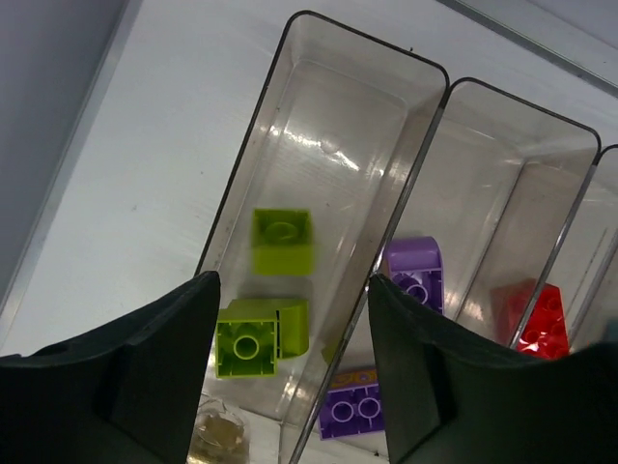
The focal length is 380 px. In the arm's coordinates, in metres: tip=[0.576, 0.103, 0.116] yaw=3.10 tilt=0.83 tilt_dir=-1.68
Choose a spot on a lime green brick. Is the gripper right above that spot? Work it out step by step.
Lime green brick: at (282, 234)
Going straight down, the gripper lands at: (287, 259)
Error right in the image ≈ -0.003 m
Error up in the image ≈ 0.014 m
Image right, in the arm's axes = (cos(yaw), sin(yaw)) = (cos(3.10), sin(3.10)) = (-0.999, 0.042)
Image up, in the arm's axes = (-sin(yaw), cos(yaw)) = (-0.042, -0.999)
Move = error right · image right + error up · image up = -0.003 · (-0.999, 0.042) + 0.014 · (-0.042, -0.999) = (0.002, -0.014) m
Target = tip + move = (0.576, 0.103) + (0.002, -0.014) = (0.578, 0.089) m
Length of the move = √(0.002² + (-0.014)²) = 0.014 m
Lined up (within 0.02 m)? 0.014 < 0.02, so yes
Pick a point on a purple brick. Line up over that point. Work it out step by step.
Purple brick: at (412, 258)
Going straight down, the gripper lands at: (287, 259)
Error right in the image ≈ 0.071 m
Error up in the image ≈ 0.001 m
Image right, in the arm's axes = (cos(yaw), sin(yaw)) = (cos(3.10), sin(3.10)) = (-0.999, 0.042)
Image up, in the arm's axes = (-sin(yaw), cos(yaw)) = (-0.042, -0.999)
Move = error right · image right + error up · image up = 0.071 · (-0.999, 0.042) + 0.001 · (-0.042, -0.999) = (-0.071, 0.002) m
Target = tip + move = (0.576, 0.103) + (-0.071, 0.002) = (0.505, 0.105) m
Length of the move = √((-0.071)² + 0.002²) = 0.071 m
Lined up before the move (within 0.02 m)? 0.071 ≥ 0.02, so no
